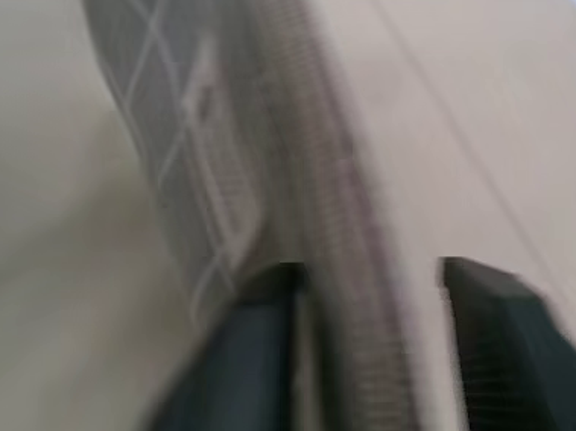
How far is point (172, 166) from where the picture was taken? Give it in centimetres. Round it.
The camera sees point (172, 166) at a depth of 15 centimetres.
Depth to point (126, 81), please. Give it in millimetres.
Point (126, 81) sits 164 millimetres from the camera.
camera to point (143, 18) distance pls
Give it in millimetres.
The distance between the lens and point (143, 18) is 148 millimetres.
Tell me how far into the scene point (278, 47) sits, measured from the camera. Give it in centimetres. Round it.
The camera sees point (278, 47) at a depth of 9 centimetres.
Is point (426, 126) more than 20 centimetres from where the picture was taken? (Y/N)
Y.
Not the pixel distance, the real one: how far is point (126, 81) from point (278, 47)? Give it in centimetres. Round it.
distance from point (126, 81) to point (278, 47) is roughly 8 centimetres
